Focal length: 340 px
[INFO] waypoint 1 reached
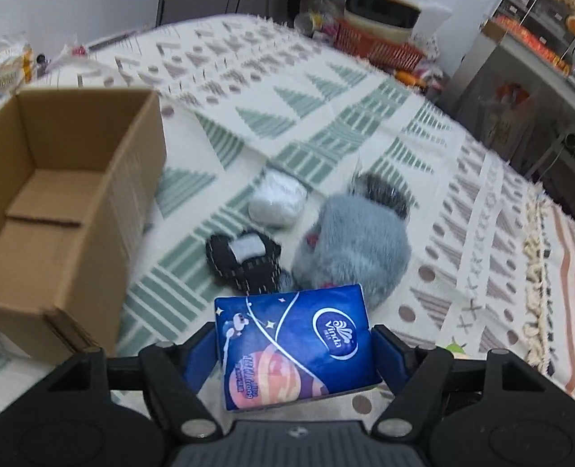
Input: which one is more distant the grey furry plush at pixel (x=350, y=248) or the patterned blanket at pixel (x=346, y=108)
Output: the patterned blanket
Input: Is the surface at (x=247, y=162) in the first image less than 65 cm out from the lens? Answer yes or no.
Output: yes
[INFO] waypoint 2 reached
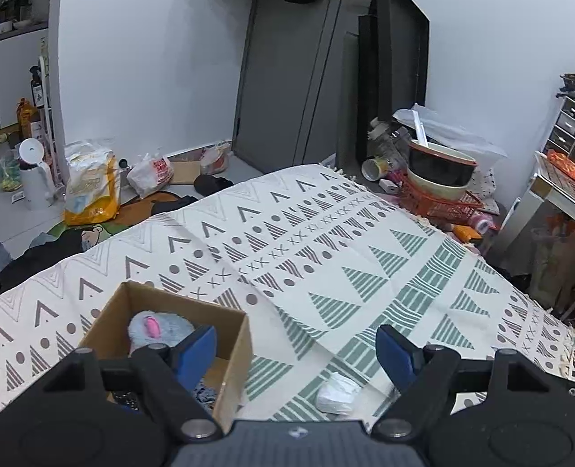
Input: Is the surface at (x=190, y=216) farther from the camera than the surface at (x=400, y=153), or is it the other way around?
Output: the surface at (x=400, y=153)
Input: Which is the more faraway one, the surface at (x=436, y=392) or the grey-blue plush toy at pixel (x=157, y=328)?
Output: the grey-blue plush toy at pixel (x=157, y=328)
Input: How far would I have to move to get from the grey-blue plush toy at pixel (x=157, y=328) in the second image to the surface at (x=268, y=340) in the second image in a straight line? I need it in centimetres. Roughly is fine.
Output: 15 cm
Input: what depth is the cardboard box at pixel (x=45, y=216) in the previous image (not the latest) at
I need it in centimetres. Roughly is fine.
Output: 24 cm
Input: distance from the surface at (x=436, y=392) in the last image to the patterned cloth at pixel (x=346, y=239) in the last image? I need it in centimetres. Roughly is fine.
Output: 54 cm
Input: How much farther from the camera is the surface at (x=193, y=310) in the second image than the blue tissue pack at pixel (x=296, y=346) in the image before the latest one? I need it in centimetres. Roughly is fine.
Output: 22 cm
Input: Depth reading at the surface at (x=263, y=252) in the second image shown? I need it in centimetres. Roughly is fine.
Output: 56 cm
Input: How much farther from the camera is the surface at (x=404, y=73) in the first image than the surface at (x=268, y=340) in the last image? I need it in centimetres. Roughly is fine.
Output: 22 cm
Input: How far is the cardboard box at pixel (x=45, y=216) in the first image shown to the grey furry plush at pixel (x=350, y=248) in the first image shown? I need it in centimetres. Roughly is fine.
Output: 26 cm
